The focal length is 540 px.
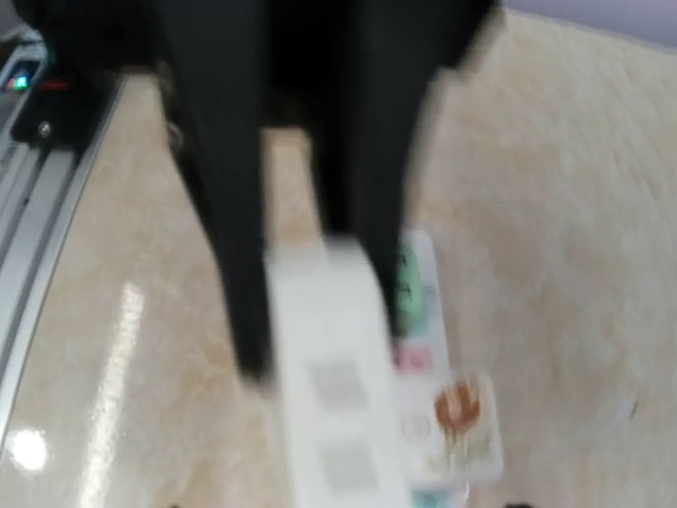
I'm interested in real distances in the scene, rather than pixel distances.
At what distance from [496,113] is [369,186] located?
42.1cm

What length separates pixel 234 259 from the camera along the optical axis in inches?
3.35

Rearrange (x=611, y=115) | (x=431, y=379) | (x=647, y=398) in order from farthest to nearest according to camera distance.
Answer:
(x=611, y=115) → (x=647, y=398) → (x=431, y=379)

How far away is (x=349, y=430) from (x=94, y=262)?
339 mm

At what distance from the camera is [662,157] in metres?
0.474

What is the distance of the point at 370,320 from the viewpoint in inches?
3.15

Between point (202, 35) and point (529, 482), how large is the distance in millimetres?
333

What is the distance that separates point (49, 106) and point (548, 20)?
0.521m

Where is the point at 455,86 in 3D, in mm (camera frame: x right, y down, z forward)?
(113, -156, 483)

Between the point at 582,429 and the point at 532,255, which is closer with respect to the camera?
the point at 582,429

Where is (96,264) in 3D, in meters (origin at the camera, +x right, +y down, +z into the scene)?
(-0.168, 0.007, 0.364)

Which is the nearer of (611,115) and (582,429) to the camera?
(582,429)

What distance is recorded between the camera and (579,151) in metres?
0.461

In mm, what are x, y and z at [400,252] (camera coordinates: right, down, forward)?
(12, 0, 94)

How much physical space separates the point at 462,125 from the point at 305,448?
16.91 inches

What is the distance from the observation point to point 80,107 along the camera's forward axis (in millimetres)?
413

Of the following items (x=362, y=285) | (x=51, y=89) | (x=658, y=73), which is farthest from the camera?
(x=658, y=73)

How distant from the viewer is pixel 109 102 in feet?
1.428

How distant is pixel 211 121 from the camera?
0.084 m

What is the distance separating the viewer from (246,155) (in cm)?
8.5

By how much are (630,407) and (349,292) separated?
1.169 feet

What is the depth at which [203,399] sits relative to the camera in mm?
328

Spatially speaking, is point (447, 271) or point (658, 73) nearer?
point (447, 271)
